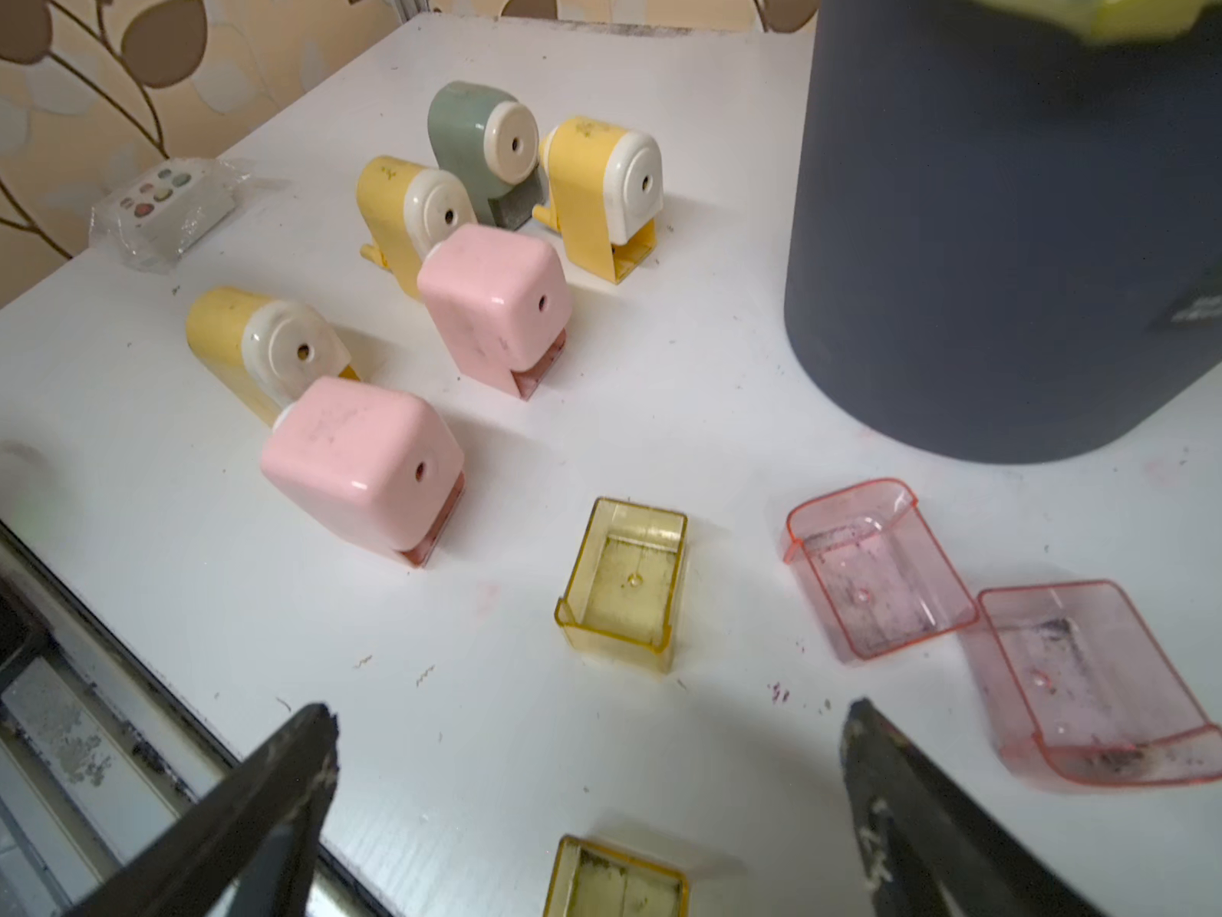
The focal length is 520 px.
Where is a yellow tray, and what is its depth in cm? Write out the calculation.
Pixel: (614, 881)
Edges: (552, 876), (686, 876)
Span in the image = 686 - 552 = 134 px
Actual span ≈ 4.8 cm
Distance from the camera = focal length · actual span / span in the image = 520 · 4.8 / 134 = 18.6 cm
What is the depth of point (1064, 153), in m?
0.14
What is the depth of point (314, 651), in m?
0.26
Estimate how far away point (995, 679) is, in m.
0.20
